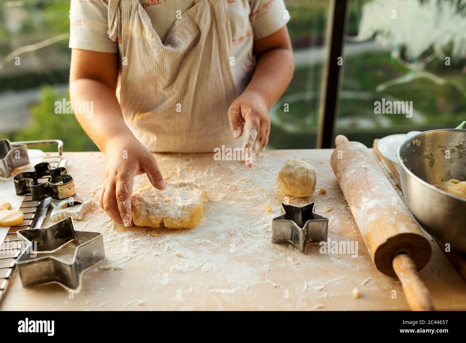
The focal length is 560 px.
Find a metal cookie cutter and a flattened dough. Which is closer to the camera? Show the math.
Metal cookie cutter: pixel (54, 263), depth ≈ 56.1 cm
Flattened dough: pixel (168, 206), depth ≈ 65.6 cm
Depths: 56.1 < 65.6
Closer to the camera: metal cookie cutter
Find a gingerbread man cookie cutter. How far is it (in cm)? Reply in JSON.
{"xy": [46, 187], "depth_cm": 70.0}
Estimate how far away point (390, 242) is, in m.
0.554
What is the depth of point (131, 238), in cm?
63.5
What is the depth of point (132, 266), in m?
0.590
